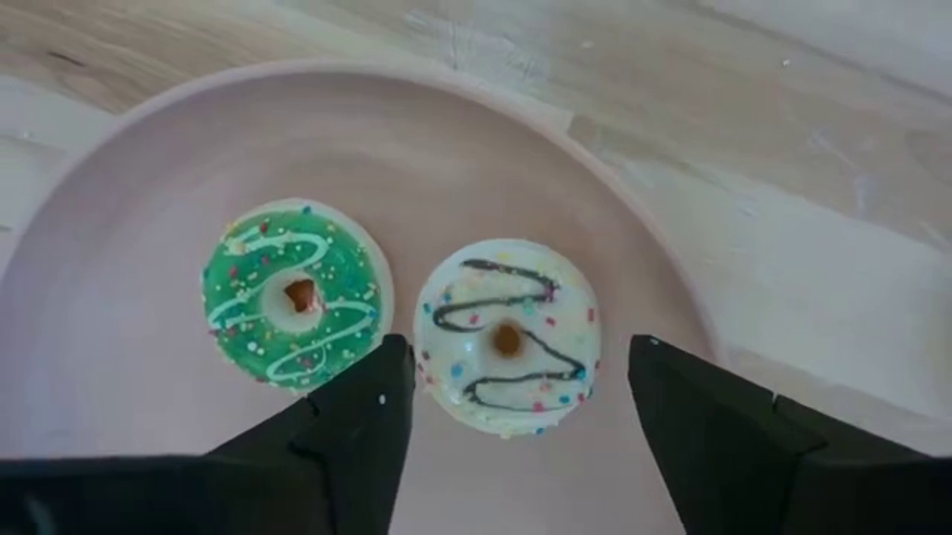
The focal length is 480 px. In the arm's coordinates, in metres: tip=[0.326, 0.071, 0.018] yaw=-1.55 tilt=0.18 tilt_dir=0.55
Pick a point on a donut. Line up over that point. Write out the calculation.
Donut: at (507, 332)
Where the gripper would land: (523, 342)
Error right in the picture ≈ -0.004 m
Error up in the picture ≈ 0.002 m
Picture right, in the arm's axes = (cos(yaw), sin(yaw)) = (cos(-1.55), sin(-1.55)) = (0.021, -1.000)
Picture up, in the arm's axes = (-sin(yaw), cos(yaw)) = (1.000, 0.021)
Move = error right × picture right + error up × picture up = -0.004 × (0.021, -1.000) + 0.002 × (1.000, 0.021) = (0.002, 0.004) m
Target = tip + move = (0.326, 0.071) + (0.002, 0.004) = (0.328, 0.075) m
Length of the move = √(0.002² + 0.004²) = 0.004 m
Lined up before the move (within 0.02 m)? 0.004 < 0.02, so yes
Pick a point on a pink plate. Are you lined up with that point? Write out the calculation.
Pink plate: at (394, 146)
Where the gripper would land: (523, 342)
Error right in the picture ≈ -0.033 m
Error up in the picture ≈ 0.047 m
Picture right, in the arm's axes = (cos(yaw), sin(yaw)) = (cos(-1.55), sin(-1.55)) = (0.021, -1.000)
Picture up, in the arm's axes = (-sin(yaw), cos(yaw)) = (1.000, 0.021)
Move = error right × picture right + error up × picture up = -0.033 × (0.021, -1.000) + 0.047 × (1.000, 0.021) = (0.046, 0.034) m
Target = tip + move = (0.326, 0.071) + (0.046, 0.034) = (0.372, 0.105) m
Length of the move = √(0.046² + 0.034²) = 0.057 m
Lined up (within 0.02 m)? 0.057 ≥ 0.02, so no
